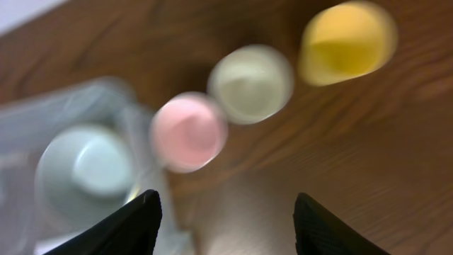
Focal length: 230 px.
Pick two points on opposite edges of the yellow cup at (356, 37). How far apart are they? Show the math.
Physical size ≈ 12.7 cm
Opposite edges: (301, 54), (395, 27)
Apparent size = √((395 − 301)² + (54 − 27)²) = 98 px
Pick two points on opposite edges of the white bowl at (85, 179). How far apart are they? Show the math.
Physical size ≈ 12.2 cm
Opposite edges: (63, 220), (109, 129)
Apparent size = √((109 − 63)² + (220 − 129)²) = 102 px
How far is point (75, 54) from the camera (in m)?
0.35
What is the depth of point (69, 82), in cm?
35.0
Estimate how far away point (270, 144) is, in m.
0.31
